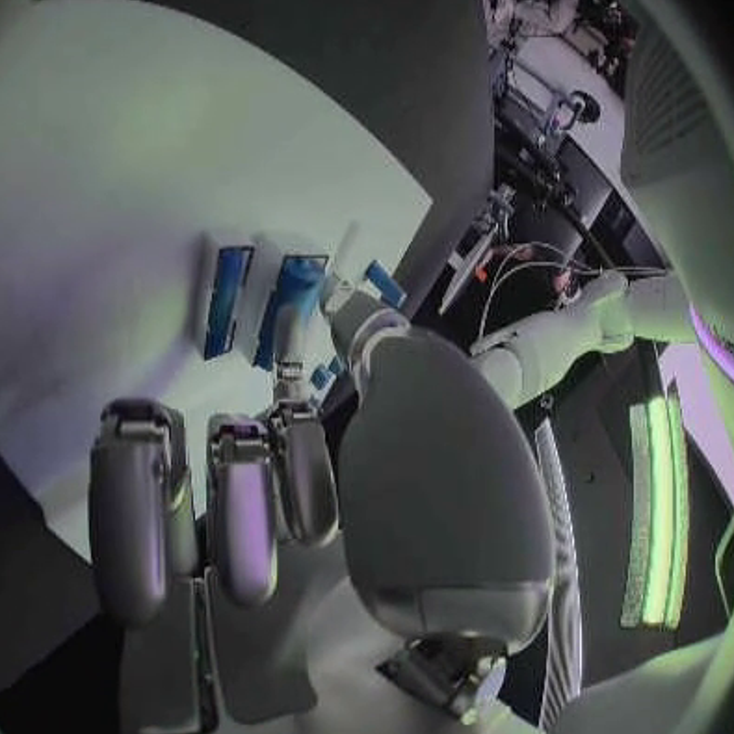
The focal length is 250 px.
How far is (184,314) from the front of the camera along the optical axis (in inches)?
4.05

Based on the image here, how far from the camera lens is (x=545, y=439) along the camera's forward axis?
8.517ft

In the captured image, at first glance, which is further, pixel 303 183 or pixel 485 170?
pixel 485 170

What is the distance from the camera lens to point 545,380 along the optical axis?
0.364m

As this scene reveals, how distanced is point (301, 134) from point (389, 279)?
0.474 feet

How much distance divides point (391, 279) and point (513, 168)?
53.3 cm

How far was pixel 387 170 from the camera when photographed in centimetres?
17.6

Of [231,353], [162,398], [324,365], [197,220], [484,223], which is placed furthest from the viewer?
[484,223]

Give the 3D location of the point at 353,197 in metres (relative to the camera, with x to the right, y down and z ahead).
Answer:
(-0.007, -0.097, 0.165)

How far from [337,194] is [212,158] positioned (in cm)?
9.0

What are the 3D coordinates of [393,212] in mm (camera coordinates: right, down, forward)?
(28, -120, 229)

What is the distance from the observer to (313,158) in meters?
0.115

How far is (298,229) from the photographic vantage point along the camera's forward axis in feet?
0.459

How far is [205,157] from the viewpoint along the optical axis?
0.070 meters

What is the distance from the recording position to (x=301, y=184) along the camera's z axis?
12.1 centimetres

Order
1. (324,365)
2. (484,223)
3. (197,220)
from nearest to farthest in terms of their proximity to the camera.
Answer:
(197,220) < (324,365) < (484,223)

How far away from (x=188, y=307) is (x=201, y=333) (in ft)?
0.050

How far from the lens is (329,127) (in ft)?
0.362

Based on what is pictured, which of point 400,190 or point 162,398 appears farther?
point 400,190

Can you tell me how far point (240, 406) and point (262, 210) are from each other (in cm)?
14.4

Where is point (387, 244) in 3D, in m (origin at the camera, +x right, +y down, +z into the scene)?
(0.024, -0.108, 0.265)

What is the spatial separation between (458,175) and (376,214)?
0.204 metres

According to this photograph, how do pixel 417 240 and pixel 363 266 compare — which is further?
pixel 417 240
